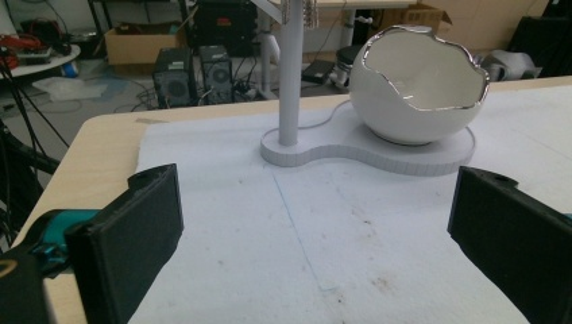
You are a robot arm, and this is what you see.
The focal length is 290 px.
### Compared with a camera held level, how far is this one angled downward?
36°

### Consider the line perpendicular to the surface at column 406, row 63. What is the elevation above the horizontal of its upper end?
7°

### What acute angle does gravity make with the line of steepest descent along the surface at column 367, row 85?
1°

